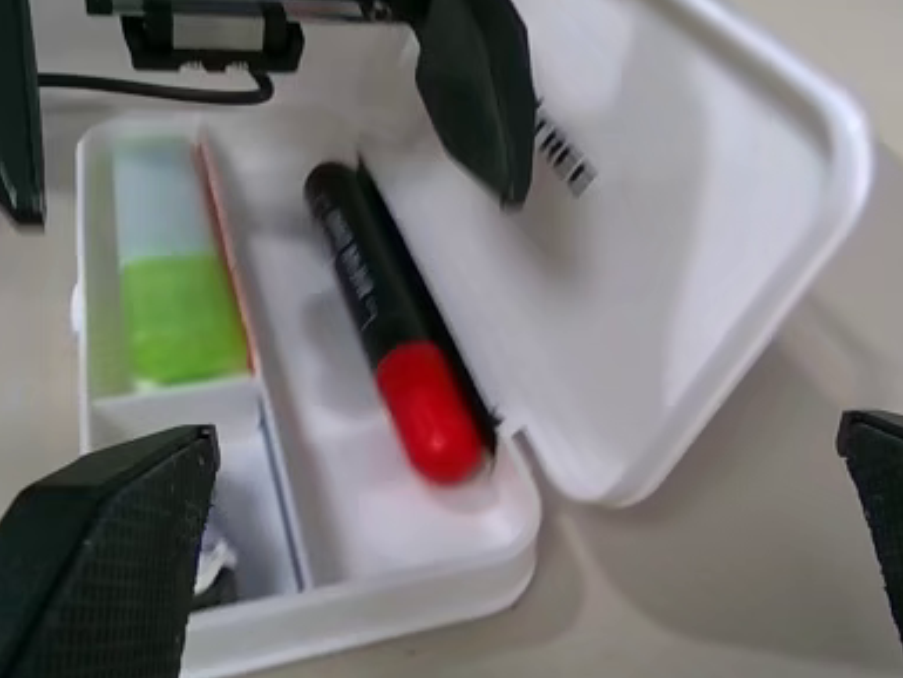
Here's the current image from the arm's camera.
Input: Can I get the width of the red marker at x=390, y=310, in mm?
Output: My estimate is 20 millimetres.
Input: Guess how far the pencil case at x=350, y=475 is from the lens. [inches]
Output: 8.6 inches or so.
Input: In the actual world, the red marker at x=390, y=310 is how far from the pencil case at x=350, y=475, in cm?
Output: Around 4.4 centimetres, point to point.
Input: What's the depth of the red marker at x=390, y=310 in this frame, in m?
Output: About 0.236 metres from the camera.
